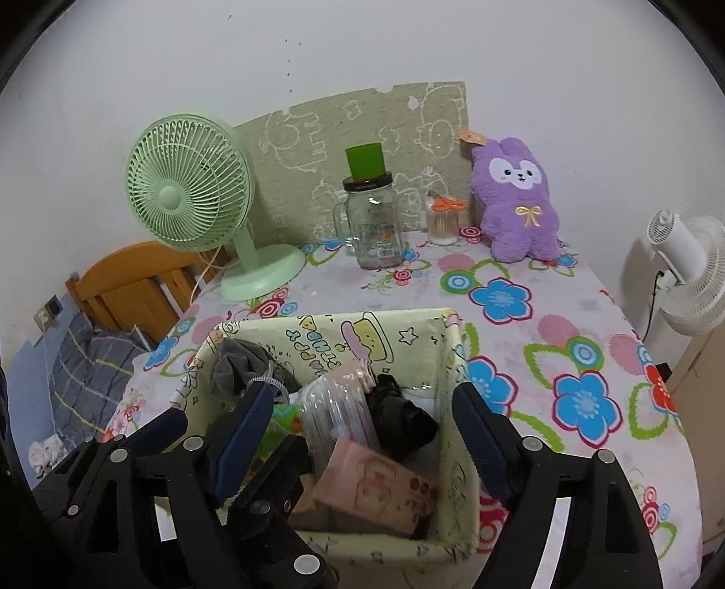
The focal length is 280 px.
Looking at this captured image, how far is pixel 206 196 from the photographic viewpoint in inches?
12.02

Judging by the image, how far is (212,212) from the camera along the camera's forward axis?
0.32m

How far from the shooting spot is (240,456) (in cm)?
7.3

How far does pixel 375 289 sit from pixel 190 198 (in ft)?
0.93

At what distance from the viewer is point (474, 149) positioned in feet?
1.33

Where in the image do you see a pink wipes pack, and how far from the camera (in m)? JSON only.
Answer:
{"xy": [378, 489], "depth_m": 0.129}

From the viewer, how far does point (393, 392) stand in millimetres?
190

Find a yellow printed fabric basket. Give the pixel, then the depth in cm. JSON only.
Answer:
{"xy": [451, 360], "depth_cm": 15.3}

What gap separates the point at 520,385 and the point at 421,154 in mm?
407

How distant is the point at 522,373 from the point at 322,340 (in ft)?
0.62

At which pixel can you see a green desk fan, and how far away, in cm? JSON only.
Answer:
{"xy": [194, 191], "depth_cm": 29.8}

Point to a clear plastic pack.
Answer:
(336, 411)

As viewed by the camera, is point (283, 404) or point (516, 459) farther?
point (283, 404)

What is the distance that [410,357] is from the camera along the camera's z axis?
0.661 feet

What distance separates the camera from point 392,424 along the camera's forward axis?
6.29 inches

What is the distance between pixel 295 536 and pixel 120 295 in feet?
3.42

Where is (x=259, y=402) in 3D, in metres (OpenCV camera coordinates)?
(-0.038, 0.039, 0.094)

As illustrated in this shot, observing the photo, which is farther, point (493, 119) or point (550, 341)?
point (493, 119)

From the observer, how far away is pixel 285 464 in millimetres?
93

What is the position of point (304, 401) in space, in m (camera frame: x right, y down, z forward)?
(-0.036, 0.065, 0.163)

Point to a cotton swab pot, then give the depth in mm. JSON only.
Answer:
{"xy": [444, 220], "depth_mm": 436}

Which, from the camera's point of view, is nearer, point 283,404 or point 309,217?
point 283,404

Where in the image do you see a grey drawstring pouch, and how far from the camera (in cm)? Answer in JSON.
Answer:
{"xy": [240, 365], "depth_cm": 18.1}
